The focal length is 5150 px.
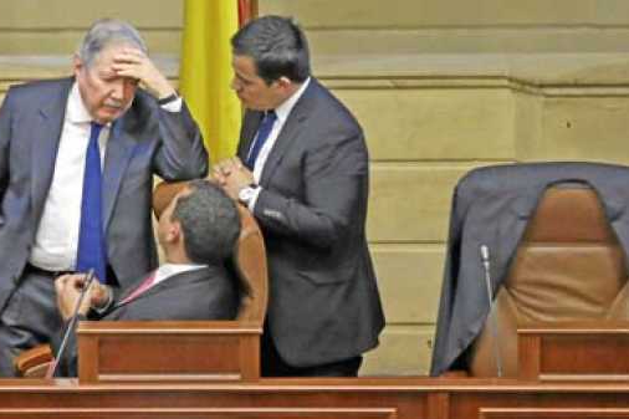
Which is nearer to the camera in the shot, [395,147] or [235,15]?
[235,15]

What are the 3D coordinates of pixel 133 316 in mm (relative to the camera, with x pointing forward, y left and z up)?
(13319, 468, -277)

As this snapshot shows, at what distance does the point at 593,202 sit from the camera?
14.6 metres

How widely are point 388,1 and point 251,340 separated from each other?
966 cm

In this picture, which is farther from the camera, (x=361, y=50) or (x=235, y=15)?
(x=361, y=50)

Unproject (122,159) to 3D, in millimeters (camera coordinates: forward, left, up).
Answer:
(14317, 534, 138)

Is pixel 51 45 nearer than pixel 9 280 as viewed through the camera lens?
No

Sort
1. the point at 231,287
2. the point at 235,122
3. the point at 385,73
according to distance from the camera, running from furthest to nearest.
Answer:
the point at 385,73
the point at 235,122
the point at 231,287

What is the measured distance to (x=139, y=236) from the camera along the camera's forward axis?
1434 centimetres

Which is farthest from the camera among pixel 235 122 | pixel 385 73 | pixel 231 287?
pixel 385 73

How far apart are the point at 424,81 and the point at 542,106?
0.67 metres

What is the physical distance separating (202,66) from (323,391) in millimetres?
4730

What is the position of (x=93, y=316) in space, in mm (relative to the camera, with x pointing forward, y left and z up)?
(13834, 593, -287)

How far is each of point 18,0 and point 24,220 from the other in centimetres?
749

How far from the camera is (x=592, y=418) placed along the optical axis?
1215 cm

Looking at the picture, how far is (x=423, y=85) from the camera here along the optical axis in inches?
815

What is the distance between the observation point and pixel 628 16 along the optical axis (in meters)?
21.9

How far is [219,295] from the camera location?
43.9 feet

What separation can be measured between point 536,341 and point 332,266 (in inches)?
94.5

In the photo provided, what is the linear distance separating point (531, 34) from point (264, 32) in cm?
751

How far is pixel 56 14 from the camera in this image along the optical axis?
71.2 feet

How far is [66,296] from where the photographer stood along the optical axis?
13.8 meters

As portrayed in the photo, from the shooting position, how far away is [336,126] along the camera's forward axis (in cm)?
1453
